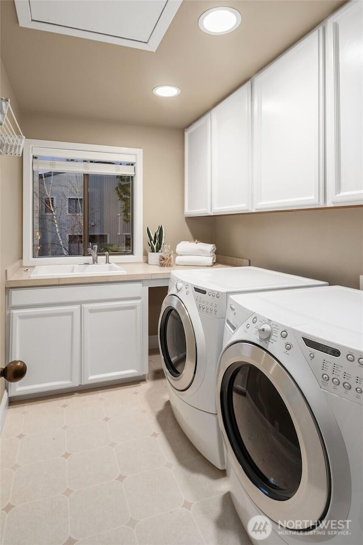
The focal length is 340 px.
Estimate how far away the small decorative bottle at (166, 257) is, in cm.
304.5
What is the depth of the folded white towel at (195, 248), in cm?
311.1
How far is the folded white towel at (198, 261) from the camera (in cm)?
306.6
